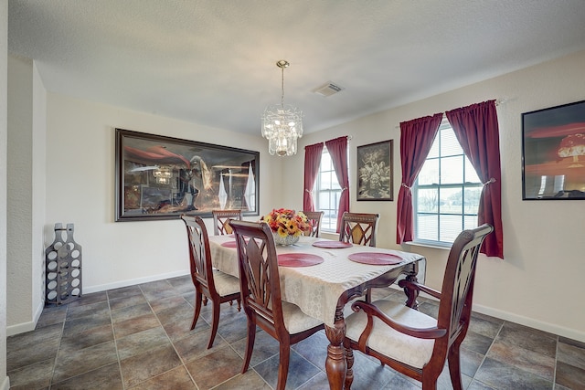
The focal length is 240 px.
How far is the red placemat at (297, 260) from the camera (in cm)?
178.5
